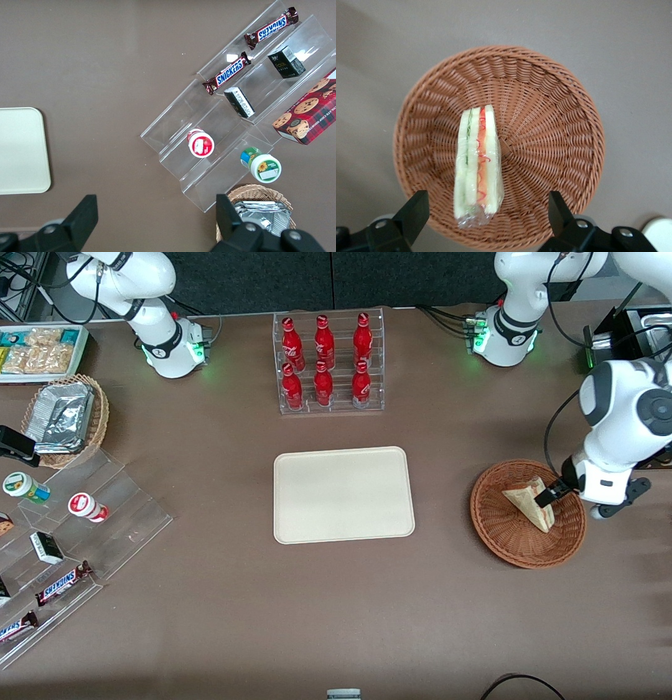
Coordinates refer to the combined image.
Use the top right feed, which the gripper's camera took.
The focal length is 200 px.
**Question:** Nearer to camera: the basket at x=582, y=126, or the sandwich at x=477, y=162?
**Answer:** sandwich

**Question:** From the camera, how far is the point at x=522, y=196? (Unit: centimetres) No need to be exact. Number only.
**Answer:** 34

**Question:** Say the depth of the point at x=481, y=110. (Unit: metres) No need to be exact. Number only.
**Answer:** 0.29

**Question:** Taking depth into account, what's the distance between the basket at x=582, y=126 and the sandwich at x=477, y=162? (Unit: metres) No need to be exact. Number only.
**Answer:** 0.16

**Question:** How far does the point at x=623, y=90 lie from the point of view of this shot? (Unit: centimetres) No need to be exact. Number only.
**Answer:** 32

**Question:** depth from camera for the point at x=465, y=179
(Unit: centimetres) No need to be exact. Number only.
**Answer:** 23

